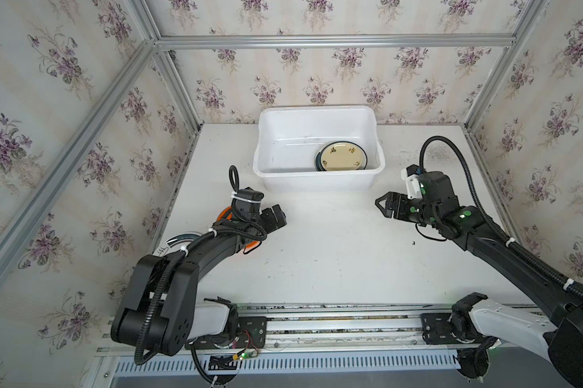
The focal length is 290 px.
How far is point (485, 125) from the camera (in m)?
1.212
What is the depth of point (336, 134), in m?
1.182
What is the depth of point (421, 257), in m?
0.885
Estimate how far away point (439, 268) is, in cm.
85.1
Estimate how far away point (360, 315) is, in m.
0.776
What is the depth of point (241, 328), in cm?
73.9
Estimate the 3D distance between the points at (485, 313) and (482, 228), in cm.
20.3
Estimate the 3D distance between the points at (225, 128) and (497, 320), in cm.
111.8
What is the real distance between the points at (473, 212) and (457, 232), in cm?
5.9
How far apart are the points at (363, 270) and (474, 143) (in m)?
0.777
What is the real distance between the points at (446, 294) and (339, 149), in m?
0.578
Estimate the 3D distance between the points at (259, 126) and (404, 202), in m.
0.576
